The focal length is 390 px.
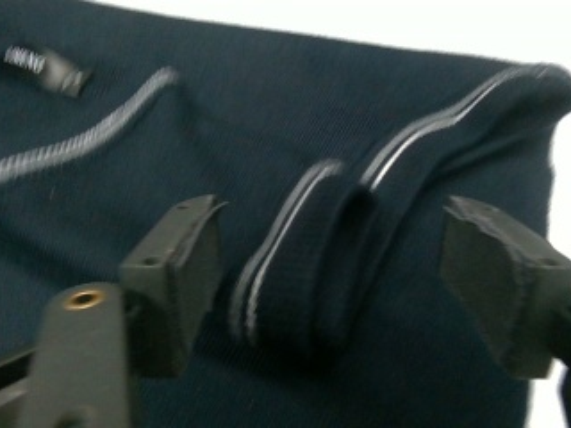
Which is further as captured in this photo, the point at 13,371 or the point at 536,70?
the point at 536,70

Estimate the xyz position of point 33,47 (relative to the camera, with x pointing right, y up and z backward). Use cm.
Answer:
(-15.5, 10.3, -24.2)

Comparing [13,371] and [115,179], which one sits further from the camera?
[115,179]

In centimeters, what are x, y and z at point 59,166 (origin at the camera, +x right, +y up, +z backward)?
(-10.9, 2.3, -19.0)

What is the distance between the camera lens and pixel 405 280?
0.14 metres

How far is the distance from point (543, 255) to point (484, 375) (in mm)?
62

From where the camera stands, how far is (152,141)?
0.639 feet

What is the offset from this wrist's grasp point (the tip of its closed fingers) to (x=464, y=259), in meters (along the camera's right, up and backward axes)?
(0.031, -0.003, 0.019)

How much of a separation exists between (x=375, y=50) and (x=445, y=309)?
134 millimetres

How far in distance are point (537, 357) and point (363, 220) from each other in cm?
7.5

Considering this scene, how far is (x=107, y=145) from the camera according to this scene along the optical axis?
19.6cm

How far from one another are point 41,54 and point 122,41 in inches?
1.92

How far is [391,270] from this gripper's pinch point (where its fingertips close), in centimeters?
4.5

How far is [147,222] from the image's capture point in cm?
17.3

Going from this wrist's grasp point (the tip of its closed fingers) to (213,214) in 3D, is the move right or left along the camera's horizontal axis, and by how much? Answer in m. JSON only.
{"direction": "left", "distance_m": 0.031}

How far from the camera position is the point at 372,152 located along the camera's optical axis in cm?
16.8

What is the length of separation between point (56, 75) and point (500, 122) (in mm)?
237

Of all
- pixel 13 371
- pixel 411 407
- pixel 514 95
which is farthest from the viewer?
pixel 514 95

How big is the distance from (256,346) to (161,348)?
0.181ft

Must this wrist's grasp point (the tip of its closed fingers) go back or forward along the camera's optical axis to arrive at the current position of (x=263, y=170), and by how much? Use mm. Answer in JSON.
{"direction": "forward", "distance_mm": 64}

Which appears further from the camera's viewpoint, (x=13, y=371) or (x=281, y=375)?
(x=281, y=375)

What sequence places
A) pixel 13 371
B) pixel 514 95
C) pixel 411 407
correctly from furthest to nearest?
1. pixel 514 95
2. pixel 411 407
3. pixel 13 371

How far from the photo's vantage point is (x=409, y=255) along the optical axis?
0.15m

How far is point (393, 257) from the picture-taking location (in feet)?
0.48

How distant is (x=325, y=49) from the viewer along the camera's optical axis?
20.4cm

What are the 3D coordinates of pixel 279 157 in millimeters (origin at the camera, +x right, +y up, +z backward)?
(-3, 26, -178)

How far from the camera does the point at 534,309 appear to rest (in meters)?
0.07
